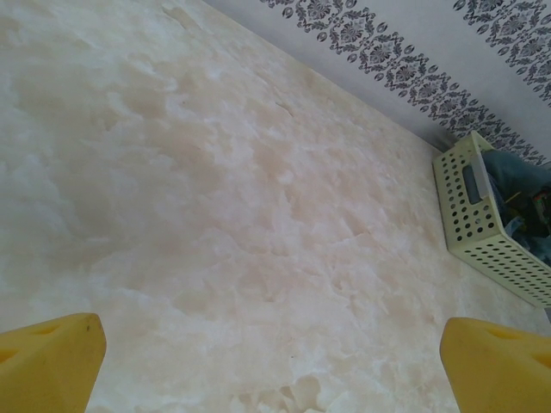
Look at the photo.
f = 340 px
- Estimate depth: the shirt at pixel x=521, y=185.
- 0.554 metres
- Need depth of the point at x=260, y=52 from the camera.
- 0.437 metres
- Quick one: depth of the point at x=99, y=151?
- 0.253 metres
